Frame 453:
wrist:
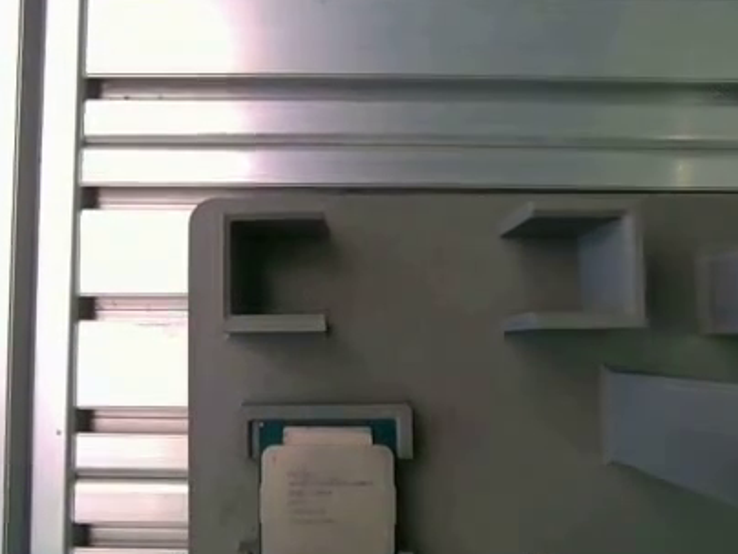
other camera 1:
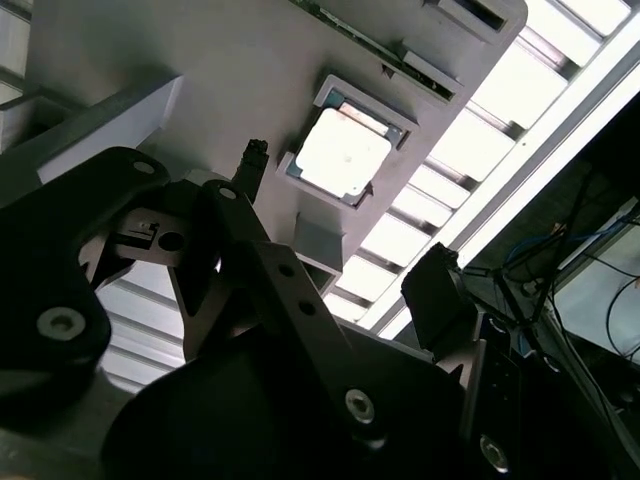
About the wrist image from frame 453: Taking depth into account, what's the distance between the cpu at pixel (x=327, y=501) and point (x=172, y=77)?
15.9 centimeters

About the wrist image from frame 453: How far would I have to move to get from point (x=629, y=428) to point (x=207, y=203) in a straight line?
15.8 centimeters

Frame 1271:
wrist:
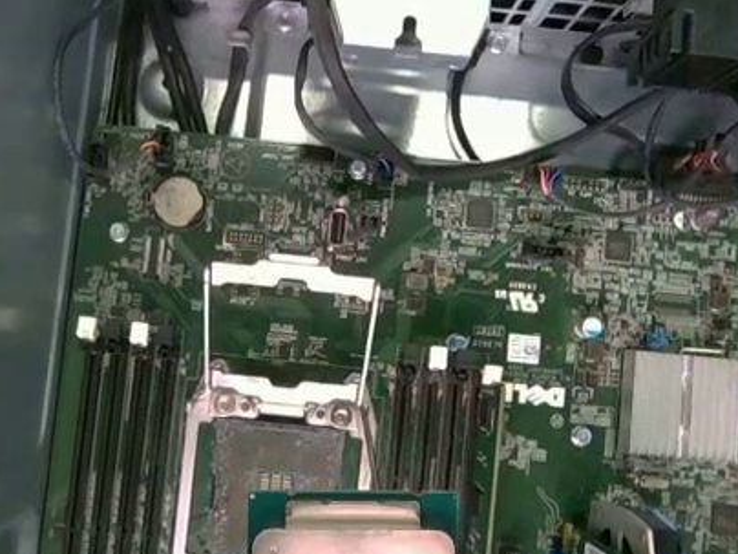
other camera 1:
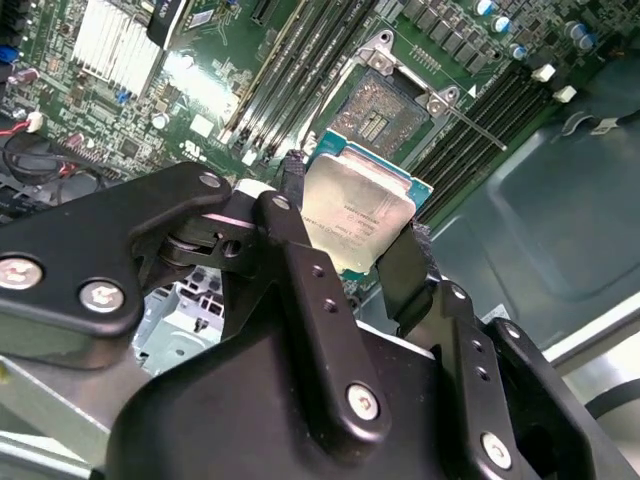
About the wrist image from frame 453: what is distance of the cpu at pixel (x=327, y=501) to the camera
23.0 centimeters

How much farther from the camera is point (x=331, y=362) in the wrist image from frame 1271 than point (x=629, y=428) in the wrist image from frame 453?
5.4 centimeters

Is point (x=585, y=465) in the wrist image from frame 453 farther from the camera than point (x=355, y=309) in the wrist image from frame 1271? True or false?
false

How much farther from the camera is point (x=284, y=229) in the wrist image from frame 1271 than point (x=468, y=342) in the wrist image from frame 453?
4.2 centimeters

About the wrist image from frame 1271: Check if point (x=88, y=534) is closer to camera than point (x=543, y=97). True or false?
true

